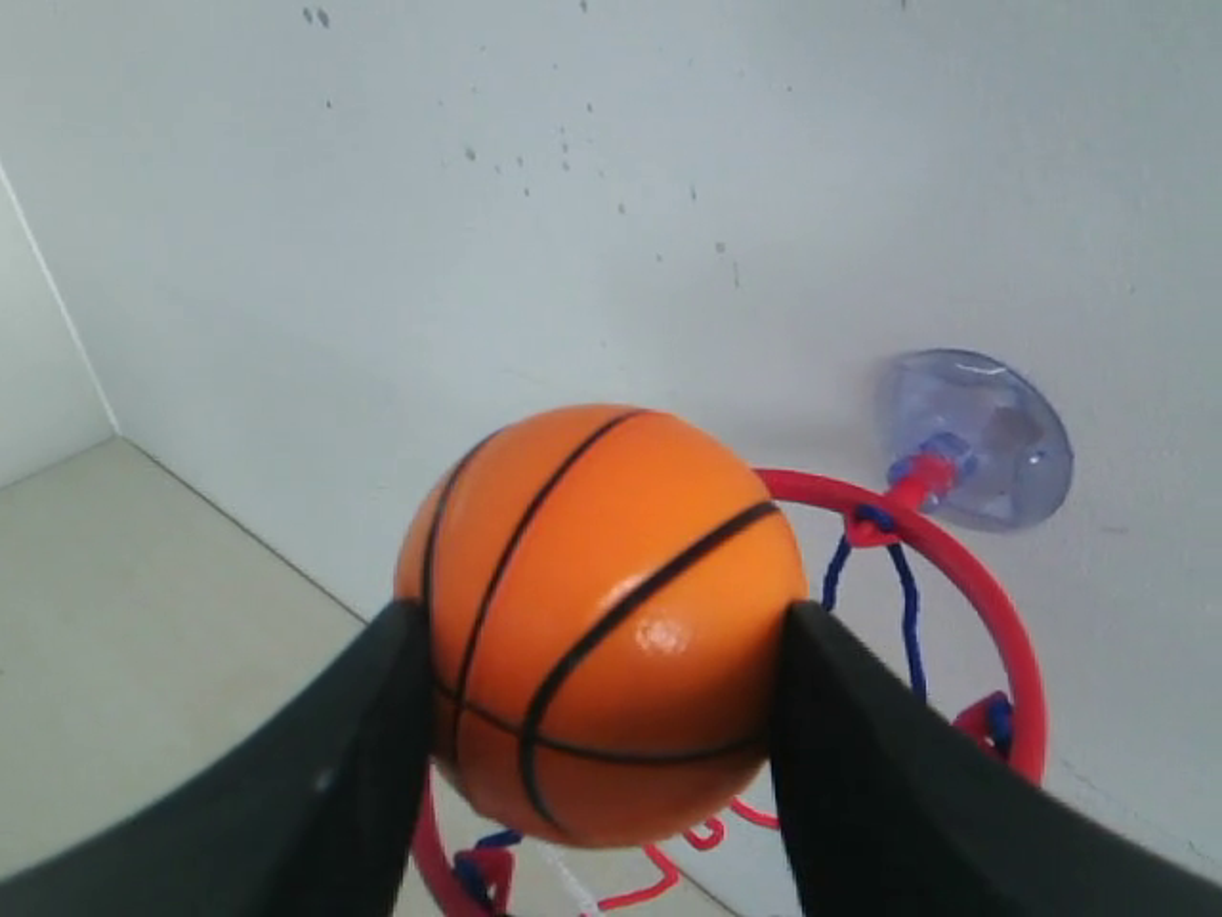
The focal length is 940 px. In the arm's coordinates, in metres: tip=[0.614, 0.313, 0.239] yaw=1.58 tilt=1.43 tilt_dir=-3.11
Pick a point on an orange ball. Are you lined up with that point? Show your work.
Orange ball: at (604, 568)
Going straight down, the gripper lands at: (604, 669)
Error right in the image ≈ 0.004 m
Error up in the image ≈ -0.005 m, ignoring height (the point only appears above the landing spot because of the viewpoint)
Image right, in the arm's axes = (cos(yaw), sin(yaw)) = (cos(1.58), sin(1.58)) = (-0.009, 1.000)
Image up, in the arm's axes = (-sin(yaw), cos(yaw)) = (-1.000, -0.009)
Move = error right × image right + error up × image up = 0.004 × (-0.009, 1.000) + (-0.005) × (-1.000, -0.009) = (0.005, 0.004) m
Goal = tip + move = (0.614, 0.313) + (0.005, 0.004) = (0.619, 0.317) m
Length of the move = √(0.005² + 0.004²) = 0.006 m
Lined up (within 0.02 m)? 0.006 < 0.02, so yes
